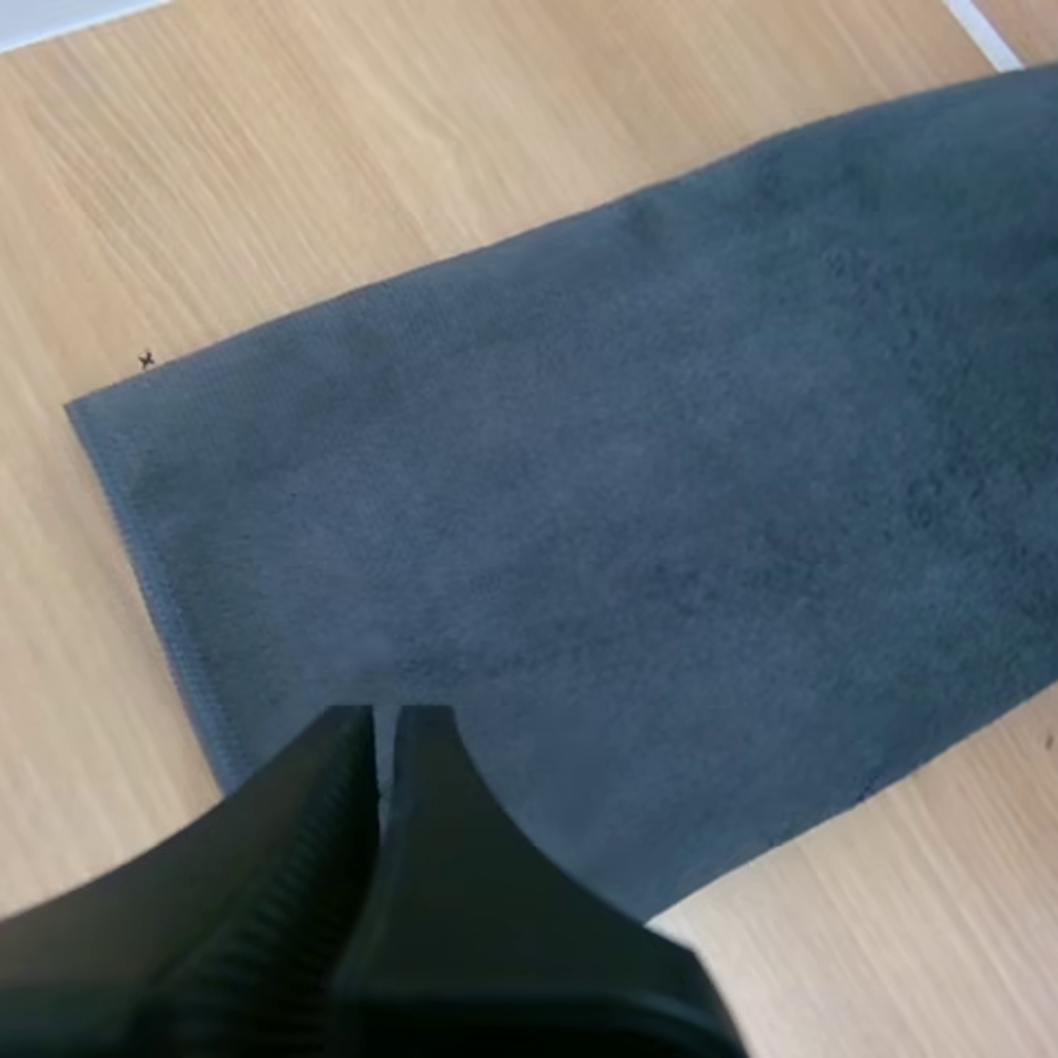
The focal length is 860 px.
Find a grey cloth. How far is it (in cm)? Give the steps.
Location: (732, 483)
Edge pixels: (607, 206), (830, 814)
Size in pixels = √((830 - 607)² + (814 - 206)²) = 648 px
Physical size ≈ 20.0 cm
Distance from the camera = focal length × physical size / size in pixels = 860 × 20.0 / 648 = 26.5 cm
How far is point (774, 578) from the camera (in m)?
0.253
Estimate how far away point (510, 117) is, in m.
0.289
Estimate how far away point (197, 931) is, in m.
0.061
